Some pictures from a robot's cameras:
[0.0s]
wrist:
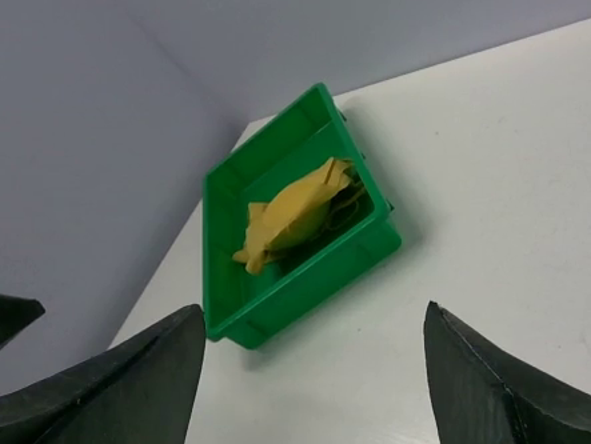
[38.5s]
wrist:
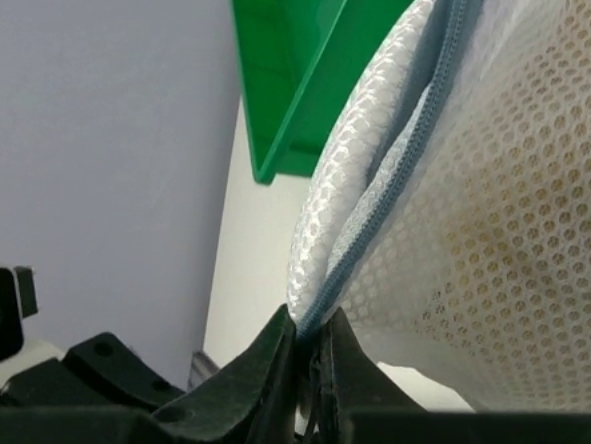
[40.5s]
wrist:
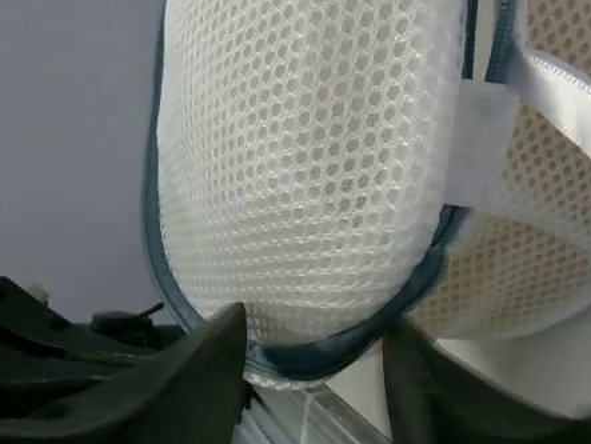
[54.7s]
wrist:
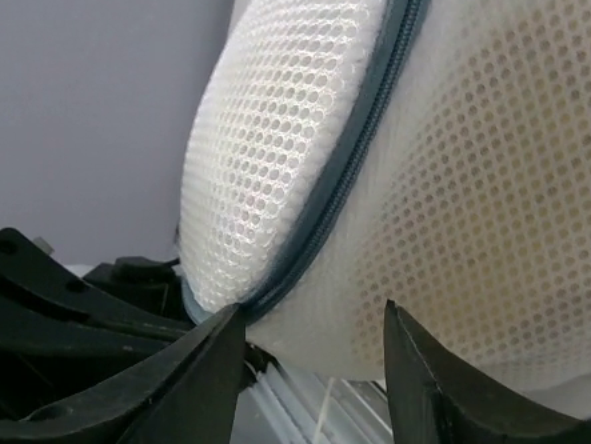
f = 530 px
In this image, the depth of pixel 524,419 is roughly 68 millimeters.
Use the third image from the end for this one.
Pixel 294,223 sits 531 millimeters from the camera.
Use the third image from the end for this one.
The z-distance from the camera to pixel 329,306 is 120 millimeters.
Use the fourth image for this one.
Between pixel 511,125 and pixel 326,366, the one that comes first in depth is pixel 511,125.
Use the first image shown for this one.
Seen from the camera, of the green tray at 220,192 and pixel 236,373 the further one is the green tray at 220,192.
